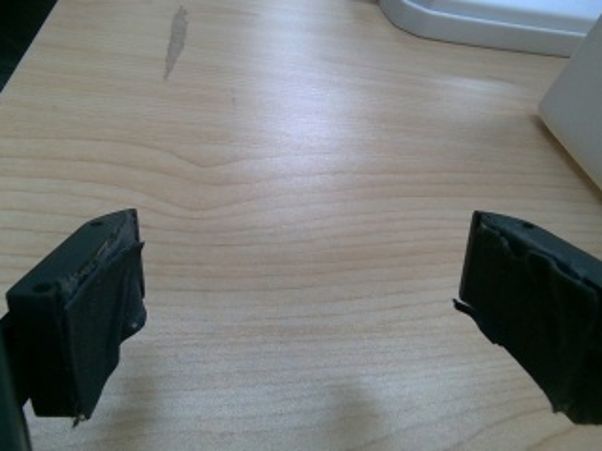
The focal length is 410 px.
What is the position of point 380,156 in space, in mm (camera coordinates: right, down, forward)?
(39, -34, 209)

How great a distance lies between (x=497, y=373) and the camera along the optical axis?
0.143 meters

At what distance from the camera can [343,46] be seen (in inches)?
11.22

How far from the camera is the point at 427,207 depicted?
0.191 metres

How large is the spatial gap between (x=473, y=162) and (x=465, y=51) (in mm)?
143

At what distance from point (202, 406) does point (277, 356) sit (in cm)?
2.7

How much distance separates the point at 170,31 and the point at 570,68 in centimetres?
23.2

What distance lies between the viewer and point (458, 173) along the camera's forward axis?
0.213m

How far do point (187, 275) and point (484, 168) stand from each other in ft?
0.541

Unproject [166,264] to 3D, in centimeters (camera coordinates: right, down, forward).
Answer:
(-4.7, 1.4, 14.0)

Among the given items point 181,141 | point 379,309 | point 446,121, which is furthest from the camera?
point 446,121

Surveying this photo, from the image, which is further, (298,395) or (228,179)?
(228,179)

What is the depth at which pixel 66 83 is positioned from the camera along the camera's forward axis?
0.193 m

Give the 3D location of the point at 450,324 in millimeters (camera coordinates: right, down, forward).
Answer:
(53, 35, 151)

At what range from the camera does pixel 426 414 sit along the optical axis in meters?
0.127

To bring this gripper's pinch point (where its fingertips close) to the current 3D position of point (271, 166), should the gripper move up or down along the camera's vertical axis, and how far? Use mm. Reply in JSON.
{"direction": "up", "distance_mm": 29}

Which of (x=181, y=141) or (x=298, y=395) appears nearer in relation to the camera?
(x=298, y=395)

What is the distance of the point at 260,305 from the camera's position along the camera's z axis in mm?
138

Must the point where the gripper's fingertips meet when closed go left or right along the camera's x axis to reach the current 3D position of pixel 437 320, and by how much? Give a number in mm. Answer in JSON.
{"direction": "right", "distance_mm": 49}

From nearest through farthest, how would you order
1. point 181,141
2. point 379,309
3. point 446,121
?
point 379,309
point 181,141
point 446,121

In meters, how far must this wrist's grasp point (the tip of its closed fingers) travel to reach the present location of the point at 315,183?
0.076

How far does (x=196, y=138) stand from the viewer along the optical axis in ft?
0.614

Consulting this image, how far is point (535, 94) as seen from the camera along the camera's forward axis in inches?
11.60

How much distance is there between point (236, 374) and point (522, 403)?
0.303ft

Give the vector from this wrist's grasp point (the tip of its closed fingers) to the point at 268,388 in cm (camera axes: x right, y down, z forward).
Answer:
(-0.9, 4.6, 0.8)

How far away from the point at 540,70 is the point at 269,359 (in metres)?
0.319
